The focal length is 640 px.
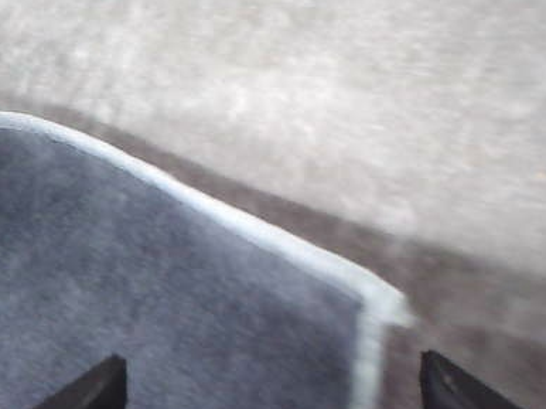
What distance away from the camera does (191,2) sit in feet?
0.710

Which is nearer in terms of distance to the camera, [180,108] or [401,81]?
[401,81]

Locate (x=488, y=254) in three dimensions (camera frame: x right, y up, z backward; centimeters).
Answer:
(4.5, -1.0, -13.5)

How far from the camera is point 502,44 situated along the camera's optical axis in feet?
0.486

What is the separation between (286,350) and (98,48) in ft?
0.470

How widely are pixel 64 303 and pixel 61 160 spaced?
5.1 cm

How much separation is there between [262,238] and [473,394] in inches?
2.81

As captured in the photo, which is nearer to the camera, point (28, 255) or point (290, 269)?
point (290, 269)

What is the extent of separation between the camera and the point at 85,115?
0.231 meters

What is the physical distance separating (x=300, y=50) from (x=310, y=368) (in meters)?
0.089

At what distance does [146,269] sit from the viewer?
190mm

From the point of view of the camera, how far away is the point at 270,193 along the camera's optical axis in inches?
6.79

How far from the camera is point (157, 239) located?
191 millimetres

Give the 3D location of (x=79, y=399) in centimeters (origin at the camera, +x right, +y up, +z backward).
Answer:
(-3.1, -3.1, -10.2)

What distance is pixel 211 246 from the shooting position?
0.178 metres

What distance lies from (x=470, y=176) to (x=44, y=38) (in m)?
0.192

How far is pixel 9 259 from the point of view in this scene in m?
0.229

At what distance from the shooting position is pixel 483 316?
132mm

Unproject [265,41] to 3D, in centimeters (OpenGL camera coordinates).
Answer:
(-0.2, 4.8, -19.1)

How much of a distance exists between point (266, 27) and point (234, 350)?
9.5cm

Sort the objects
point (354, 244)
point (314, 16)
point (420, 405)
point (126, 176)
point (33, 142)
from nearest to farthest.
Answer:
1. point (420, 405)
2. point (354, 244)
3. point (314, 16)
4. point (126, 176)
5. point (33, 142)

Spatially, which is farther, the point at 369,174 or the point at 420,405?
the point at 369,174

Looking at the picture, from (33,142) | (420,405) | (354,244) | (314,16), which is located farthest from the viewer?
(33,142)
